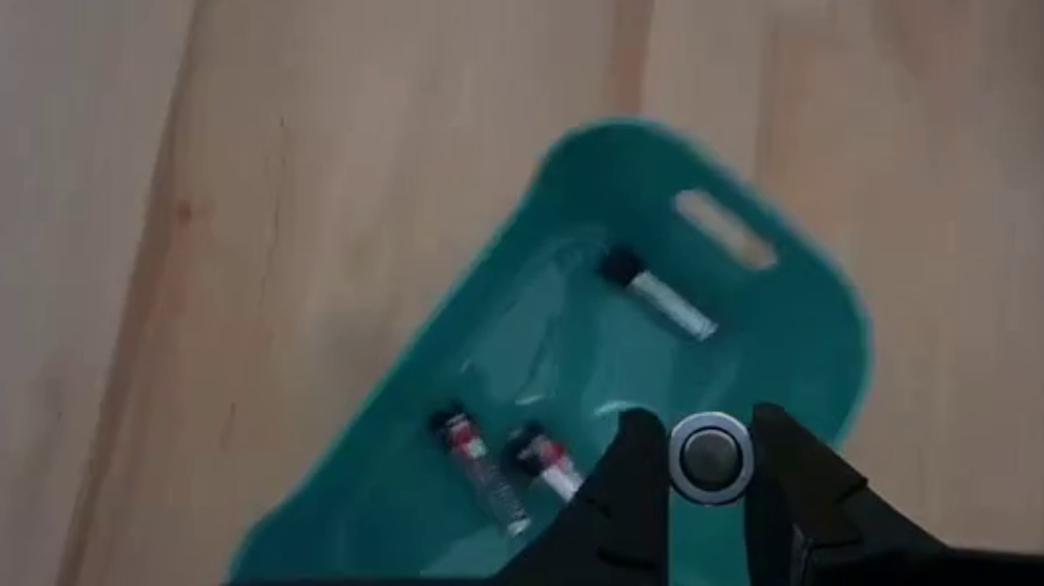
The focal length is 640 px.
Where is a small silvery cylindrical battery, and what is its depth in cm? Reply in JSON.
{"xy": [621, 268], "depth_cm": 20.9}
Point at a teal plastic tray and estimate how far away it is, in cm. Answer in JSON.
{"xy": [541, 347], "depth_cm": 20.3}
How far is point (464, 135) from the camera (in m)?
0.206
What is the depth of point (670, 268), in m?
0.209
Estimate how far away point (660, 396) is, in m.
0.212
